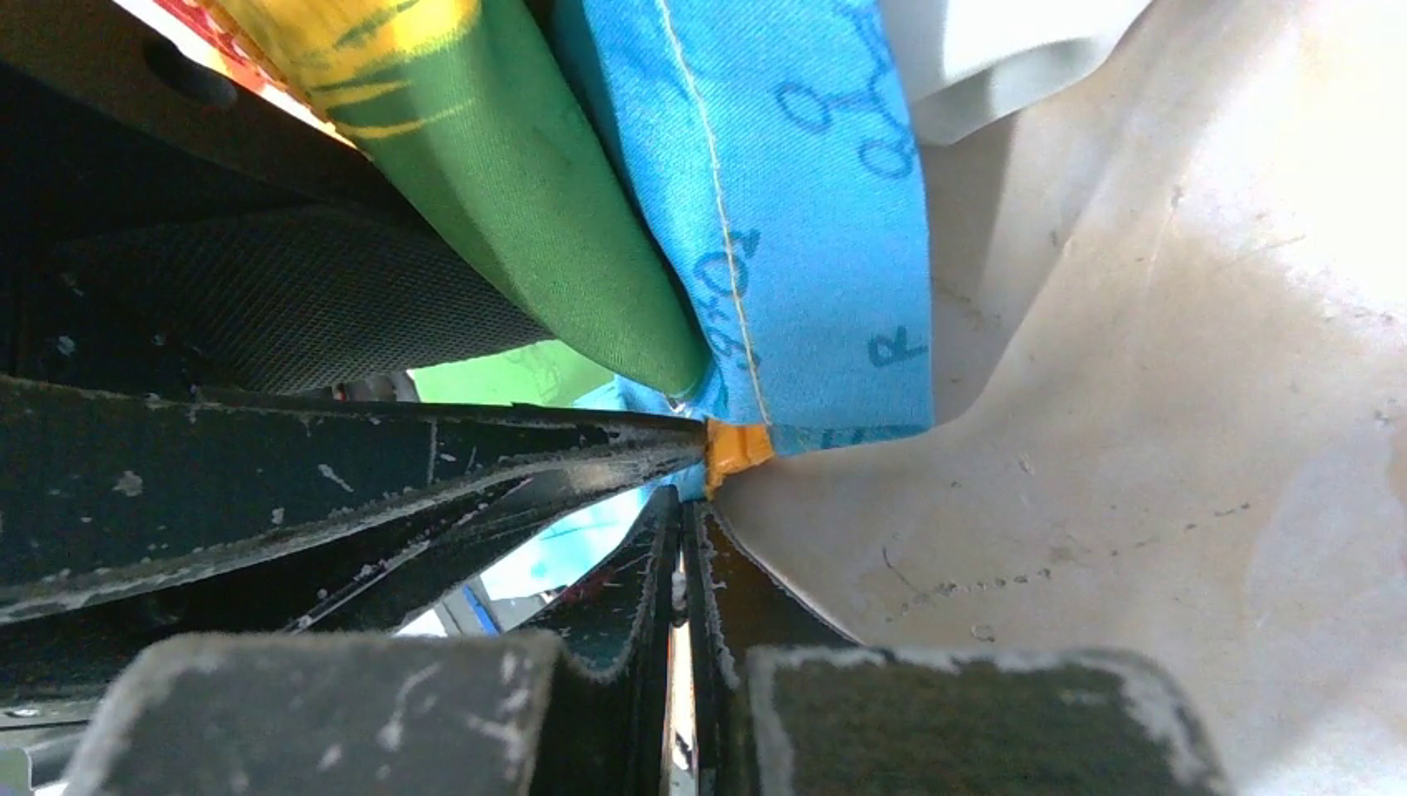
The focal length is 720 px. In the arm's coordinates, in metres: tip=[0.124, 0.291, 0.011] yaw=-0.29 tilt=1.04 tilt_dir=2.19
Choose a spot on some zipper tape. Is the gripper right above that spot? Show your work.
Zipper tape: at (737, 450)
Where the gripper would land: (684, 501)
Gap right in the image ≈ 0.021 m
Gap up in the image ≈ 0.019 m
Image right, in the arm's axes = (cos(yaw), sin(yaw)) = (cos(-0.29), sin(-0.29)) = (0.958, -0.286)
Image up, in the arm's axes = (-sin(yaw), cos(yaw)) = (0.286, 0.958)
Move = gap right · image right + gap up · image up = 0.021 · (0.958, -0.286) + 0.019 · (0.286, 0.958) = (0.026, 0.012) m
Goal = tip + move = (0.124, 0.291) + (0.026, 0.012) = (0.150, 0.303) m
Distance to move = √(0.026² + 0.012²) = 0.029 m
Lined up (within 0.02 m)? 0.029 ≥ 0.02, so no
